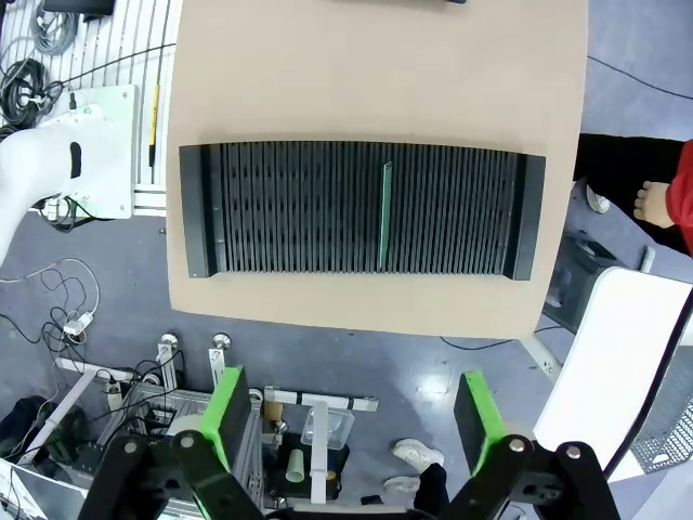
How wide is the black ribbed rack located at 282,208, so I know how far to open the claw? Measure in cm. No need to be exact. 18 cm
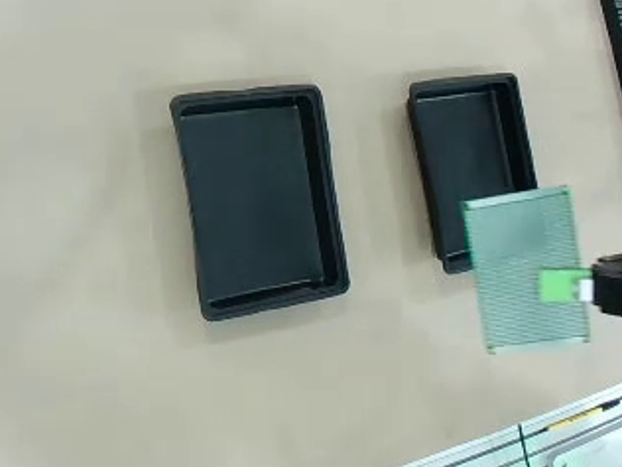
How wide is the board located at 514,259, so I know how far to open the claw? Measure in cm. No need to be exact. 8 cm
